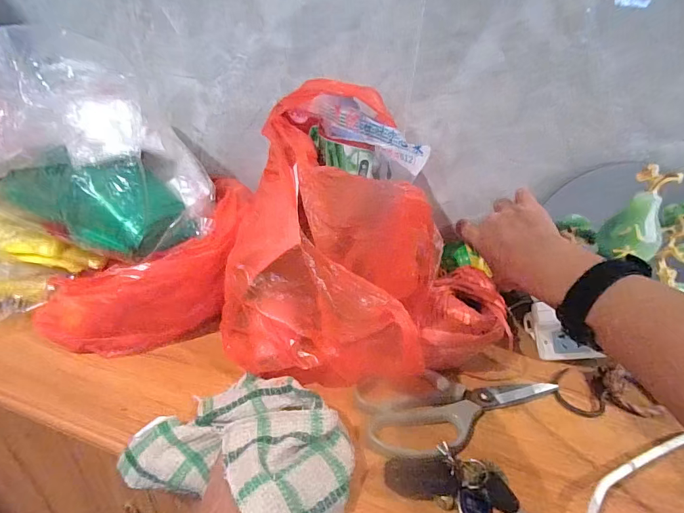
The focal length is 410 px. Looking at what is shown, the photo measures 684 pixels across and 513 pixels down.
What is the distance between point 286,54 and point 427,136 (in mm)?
190

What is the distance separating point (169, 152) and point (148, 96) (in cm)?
14.5

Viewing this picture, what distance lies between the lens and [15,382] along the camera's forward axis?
15.00 inches

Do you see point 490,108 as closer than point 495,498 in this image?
No

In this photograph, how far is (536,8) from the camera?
0.385 meters

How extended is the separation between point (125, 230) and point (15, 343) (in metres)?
0.166

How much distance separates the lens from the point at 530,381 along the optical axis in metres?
0.425

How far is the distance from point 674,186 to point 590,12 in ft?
0.631

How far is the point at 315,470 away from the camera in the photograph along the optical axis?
0.306 metres

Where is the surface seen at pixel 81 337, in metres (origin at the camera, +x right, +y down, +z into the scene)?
(-0.256, 0.079, 0.406)

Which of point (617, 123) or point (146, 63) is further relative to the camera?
point (146, 63)

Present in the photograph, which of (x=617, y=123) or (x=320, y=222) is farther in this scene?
(x=617, y=123)

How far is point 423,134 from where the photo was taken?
476 millimetres

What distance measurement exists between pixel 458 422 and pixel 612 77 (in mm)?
353

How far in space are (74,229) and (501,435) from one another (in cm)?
45.6

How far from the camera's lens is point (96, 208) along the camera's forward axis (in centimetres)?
39.5

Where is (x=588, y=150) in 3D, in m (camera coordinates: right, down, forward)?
(0.254, -0.109, 0.427)

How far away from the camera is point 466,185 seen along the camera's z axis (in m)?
0.493

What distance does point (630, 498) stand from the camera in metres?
0.337

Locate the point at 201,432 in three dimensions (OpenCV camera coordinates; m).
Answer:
(-0.118, 0.149, 0.349)

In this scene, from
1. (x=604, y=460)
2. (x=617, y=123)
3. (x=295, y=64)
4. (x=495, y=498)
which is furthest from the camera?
(x=295, y=64)

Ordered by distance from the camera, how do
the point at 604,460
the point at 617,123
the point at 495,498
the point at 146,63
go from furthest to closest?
1. the point at 146,63
2. the point at 617,123
3. the point at 604,460
4. the point at 495,498

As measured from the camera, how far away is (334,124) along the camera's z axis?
0.443 meters
